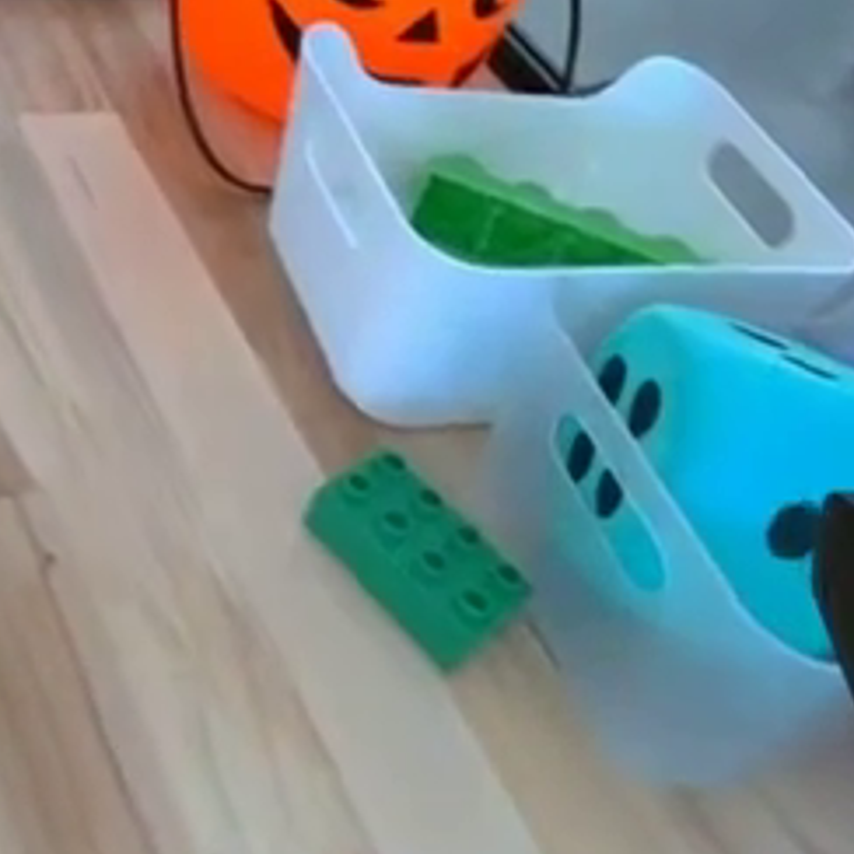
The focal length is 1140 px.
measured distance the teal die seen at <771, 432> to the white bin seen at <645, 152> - 8.8 in
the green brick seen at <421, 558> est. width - 1.4 in
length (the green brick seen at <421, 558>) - 2.5 in
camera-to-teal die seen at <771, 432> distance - 11.8 in
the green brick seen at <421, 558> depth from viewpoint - 13.0 in
